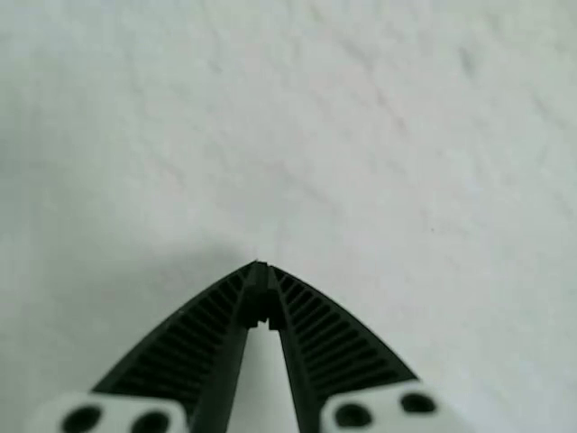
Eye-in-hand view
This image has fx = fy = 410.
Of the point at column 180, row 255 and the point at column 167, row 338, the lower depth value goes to the point at column 167, row 338.
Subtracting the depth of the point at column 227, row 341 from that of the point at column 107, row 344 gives 1.7 inches.
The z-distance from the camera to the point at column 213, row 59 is 5.8 inches.
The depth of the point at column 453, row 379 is 5.2 inches.
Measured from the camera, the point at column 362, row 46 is 5.7 inches away.
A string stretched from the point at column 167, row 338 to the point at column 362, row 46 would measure 4.6 inches.
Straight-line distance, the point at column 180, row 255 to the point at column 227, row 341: 2.1 inches.
